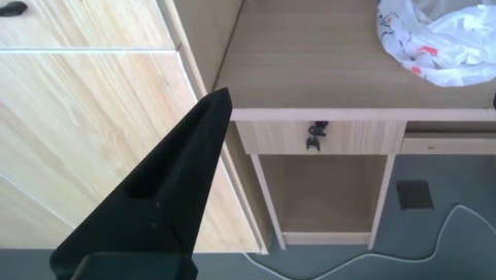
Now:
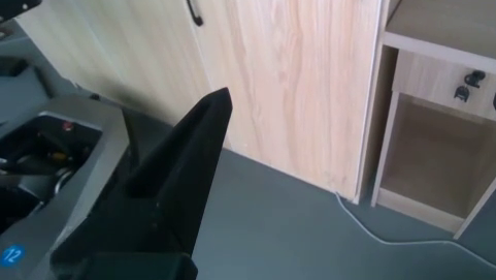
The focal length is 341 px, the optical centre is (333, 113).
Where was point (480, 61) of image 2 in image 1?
[316, 113]
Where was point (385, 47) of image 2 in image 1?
hidden
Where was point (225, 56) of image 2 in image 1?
[39, 170]
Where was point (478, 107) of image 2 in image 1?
[335, 149]
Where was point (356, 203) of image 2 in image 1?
[265, 253]
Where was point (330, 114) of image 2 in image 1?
hidden
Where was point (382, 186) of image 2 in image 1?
[283, 230]
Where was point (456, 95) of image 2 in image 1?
[308, 146]
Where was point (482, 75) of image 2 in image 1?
[324, 124]
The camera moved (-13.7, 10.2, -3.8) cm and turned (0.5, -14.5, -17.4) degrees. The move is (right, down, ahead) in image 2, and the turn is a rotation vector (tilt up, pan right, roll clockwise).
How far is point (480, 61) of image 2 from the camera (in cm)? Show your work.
In image 1: (316, 113)
Lens distortion: small
Without the rotation = (316, 113) rotated by (-0.5, 14.5, 17.4) degrees = (402, 124)
Disparity in x = 402 - 480 = -78 px
Pixels from centre = 402 - 333 = 69 px
Depth = (focal length * move right - pixels from centre * move ahead) / disparity = (341 * (-13.7) - 69 * (-3.8)) / (-78) = (-4671.7 - (-262.2)) / (-78) = -4409.5 / (-78) = 56.5 cm
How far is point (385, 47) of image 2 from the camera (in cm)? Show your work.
In image 1: hidden, so can't triangulate
Estimated depth ~ 64.0 cm
